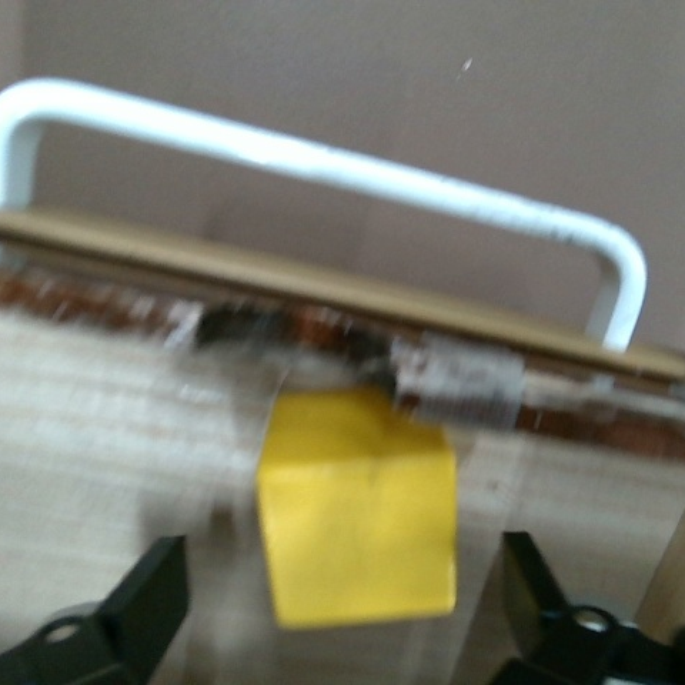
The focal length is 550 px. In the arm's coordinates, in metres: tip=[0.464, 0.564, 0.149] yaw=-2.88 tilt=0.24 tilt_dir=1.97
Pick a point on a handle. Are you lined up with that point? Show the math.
Handle: pixel (13, 120)
Going straight down, the gripper lands at: (346, 545)
Error right in the picture ≈ -0.071 m
Error up in the picture ≈ 0.118 m
Picture right, in the arm's axes = (cos(yaw), sin(yaw)) = (cos(-2.88), sin(-2.88)) = (-0.966, -0.259)
Picture up, in the arm's axes = (-sin(yaw), cos(yaw)) = (0.259, -0.966)
Move = error right × picture right + error up × picture up = -0.071 × (-0.966, -0.259) + 0.118 × (0.259, -0.966) = (0.099, -0.096) m
Target = tip + move = (0.464, 0.564) + (0.099, -0.096) = (0.563, 0.468) m
Distance to move = √(0.099² + (-0.096)²) = 0.138 m
Lined up (within 0.02 m)? 0.138 ≥ 0.02, so no
